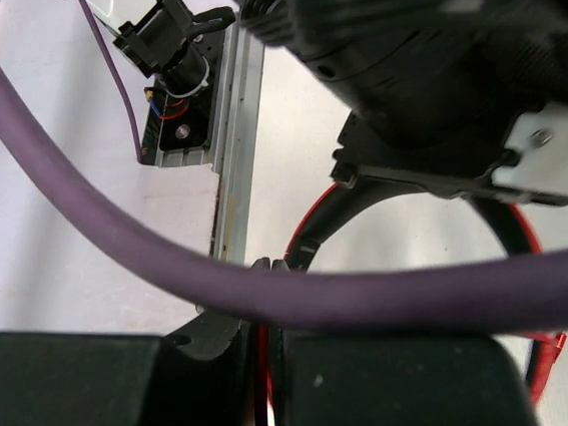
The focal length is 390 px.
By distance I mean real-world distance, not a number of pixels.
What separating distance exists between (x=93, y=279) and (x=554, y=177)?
48.6 cm

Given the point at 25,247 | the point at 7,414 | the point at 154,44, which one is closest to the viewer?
the point at 7,414

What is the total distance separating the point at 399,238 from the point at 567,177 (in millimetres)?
270

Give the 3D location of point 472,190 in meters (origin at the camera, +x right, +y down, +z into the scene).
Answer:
(0.067, -0.008, 0.138)

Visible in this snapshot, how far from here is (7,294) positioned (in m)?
0.514

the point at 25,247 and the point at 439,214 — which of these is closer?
the point at 439,214

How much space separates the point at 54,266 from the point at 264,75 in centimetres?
36.4

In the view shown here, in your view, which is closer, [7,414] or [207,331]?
[7,414]

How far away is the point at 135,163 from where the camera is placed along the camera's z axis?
1.704ft

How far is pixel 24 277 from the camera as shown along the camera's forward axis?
0.515 metres

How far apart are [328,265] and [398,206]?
0.089 meters

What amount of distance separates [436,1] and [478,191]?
0.078 meters

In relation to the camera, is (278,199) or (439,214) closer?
(439,214)

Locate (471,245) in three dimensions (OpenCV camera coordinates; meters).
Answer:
(0.169, 0.029, 0.351)

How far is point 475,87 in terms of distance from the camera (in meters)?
0.127

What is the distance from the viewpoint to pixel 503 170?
12.4 cm

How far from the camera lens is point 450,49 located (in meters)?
0.115

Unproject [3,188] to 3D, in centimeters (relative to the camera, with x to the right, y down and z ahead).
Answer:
(-42.3, -3.6, 59.1)

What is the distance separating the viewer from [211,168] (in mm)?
475

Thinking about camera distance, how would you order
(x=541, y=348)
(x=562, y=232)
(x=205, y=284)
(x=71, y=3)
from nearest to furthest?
(x=205, y=284) → (x=541, y=348) → (x=562, y=232) → (x=71, y=3)

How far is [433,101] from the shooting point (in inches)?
5.07

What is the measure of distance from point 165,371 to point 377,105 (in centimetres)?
12.0

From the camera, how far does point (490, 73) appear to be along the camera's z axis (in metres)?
0.125
